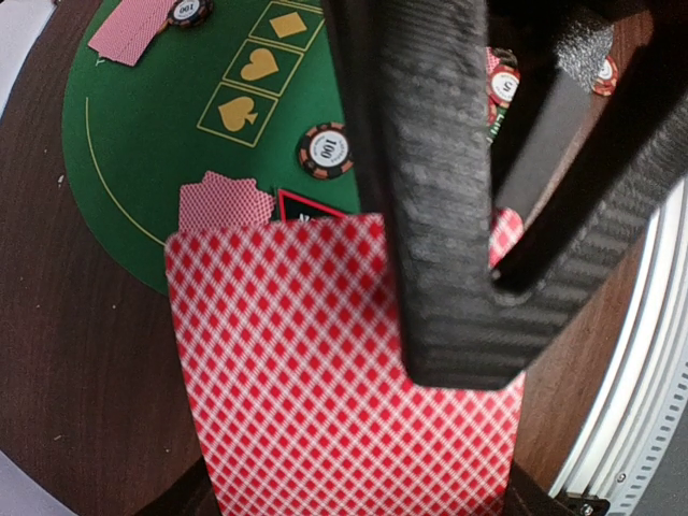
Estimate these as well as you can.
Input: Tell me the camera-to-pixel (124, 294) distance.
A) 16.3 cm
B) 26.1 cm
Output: B
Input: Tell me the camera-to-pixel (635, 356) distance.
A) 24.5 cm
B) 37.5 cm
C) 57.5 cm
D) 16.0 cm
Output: A
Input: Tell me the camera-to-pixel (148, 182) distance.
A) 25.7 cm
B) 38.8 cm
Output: A
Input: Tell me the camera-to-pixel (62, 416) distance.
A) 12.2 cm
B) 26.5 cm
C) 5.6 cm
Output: B
